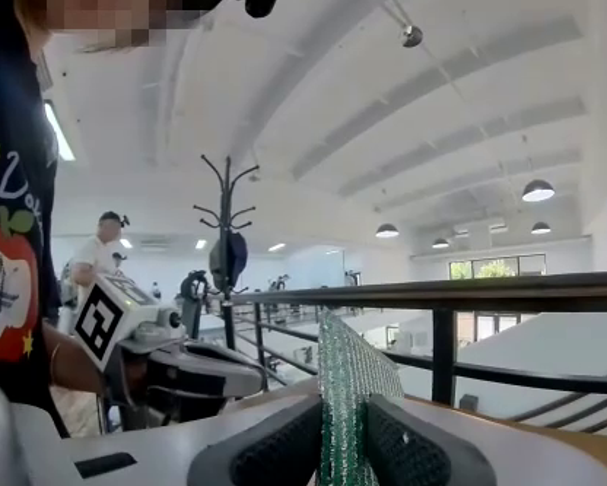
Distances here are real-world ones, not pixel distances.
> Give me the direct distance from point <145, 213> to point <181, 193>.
Around 0.85 m
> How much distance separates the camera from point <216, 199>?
Around 4.93 m
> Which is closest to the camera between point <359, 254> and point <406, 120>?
Point <406, 120>
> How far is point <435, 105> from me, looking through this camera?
Around 3.03 m
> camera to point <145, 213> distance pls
Around 4.28 m
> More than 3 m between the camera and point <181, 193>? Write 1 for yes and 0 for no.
1
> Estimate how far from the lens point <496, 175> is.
Around 3.82 m
